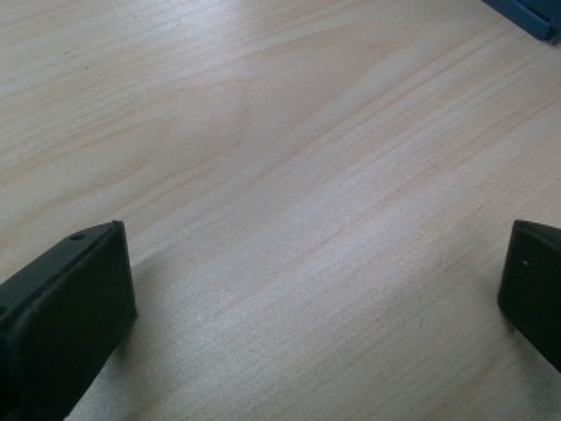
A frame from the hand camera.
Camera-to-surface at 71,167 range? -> Its depth is about 0.12 m.
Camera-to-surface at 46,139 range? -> Its depth is about 0.12 m.
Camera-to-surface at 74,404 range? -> Its depth is about 0.06 m.
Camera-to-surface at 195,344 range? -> Its depth is about 0.10 m.
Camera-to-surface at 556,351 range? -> Its depth is about 0.07 m.
